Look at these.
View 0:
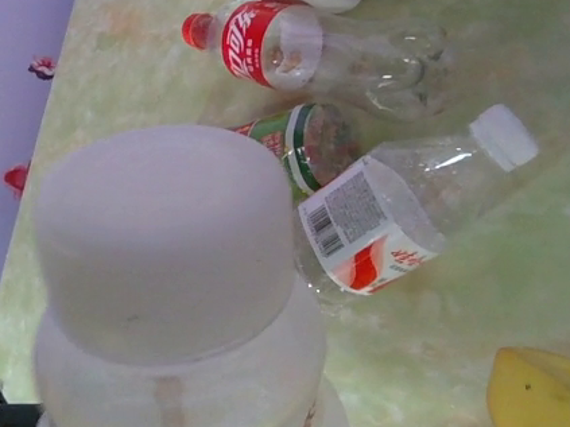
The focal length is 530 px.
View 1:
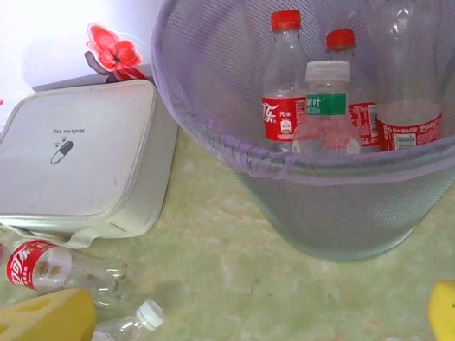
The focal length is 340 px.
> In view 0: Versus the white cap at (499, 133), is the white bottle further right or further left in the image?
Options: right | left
left
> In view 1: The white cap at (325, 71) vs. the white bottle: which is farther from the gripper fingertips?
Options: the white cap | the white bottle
the white bottle
